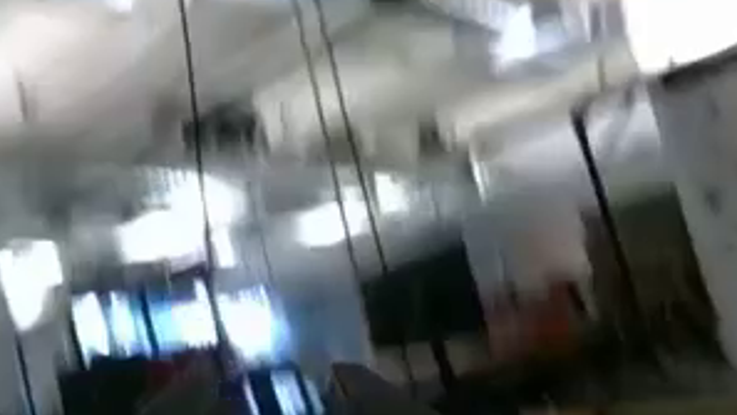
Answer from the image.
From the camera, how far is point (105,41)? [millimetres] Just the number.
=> 3493
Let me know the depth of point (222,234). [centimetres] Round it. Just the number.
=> 439
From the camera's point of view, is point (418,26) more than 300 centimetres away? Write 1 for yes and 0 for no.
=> 1
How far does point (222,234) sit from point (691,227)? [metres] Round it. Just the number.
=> 2.34
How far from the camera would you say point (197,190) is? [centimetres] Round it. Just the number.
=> 464
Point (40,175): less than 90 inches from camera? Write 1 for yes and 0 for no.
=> 0
